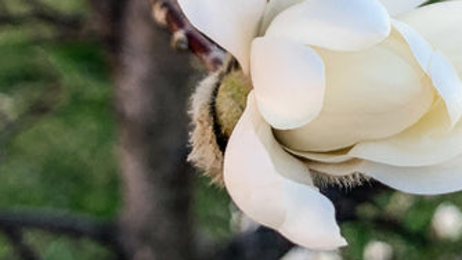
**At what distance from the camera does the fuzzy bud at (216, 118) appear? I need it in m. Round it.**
0.29

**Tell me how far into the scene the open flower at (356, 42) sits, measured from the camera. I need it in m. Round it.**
0.27

